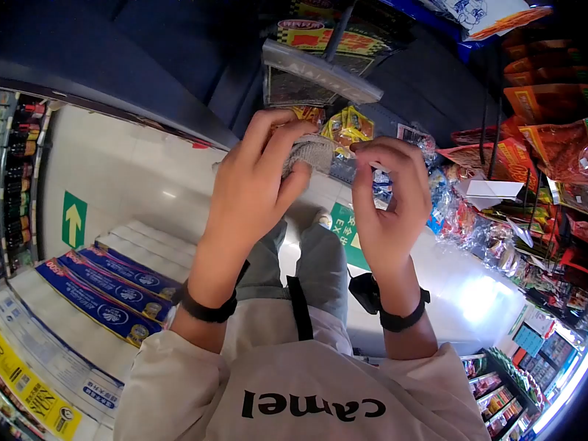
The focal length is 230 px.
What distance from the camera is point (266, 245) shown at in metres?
0.835

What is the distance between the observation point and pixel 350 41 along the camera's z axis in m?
0.203

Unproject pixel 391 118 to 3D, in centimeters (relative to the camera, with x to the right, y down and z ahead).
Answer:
(48.1, -49.1, 95.2)

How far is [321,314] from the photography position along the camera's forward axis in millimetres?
474

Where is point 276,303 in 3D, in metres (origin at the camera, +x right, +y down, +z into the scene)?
(-0.034, 0.169, 0.435)

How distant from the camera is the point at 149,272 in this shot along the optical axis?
773 millimetres

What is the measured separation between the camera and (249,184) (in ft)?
0.524

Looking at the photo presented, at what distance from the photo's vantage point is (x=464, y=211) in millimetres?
1053

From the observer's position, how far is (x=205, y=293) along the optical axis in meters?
0.202

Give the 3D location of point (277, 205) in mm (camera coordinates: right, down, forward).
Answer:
(-13, -12, 184)

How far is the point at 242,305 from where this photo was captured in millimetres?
429

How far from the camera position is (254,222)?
180 mm
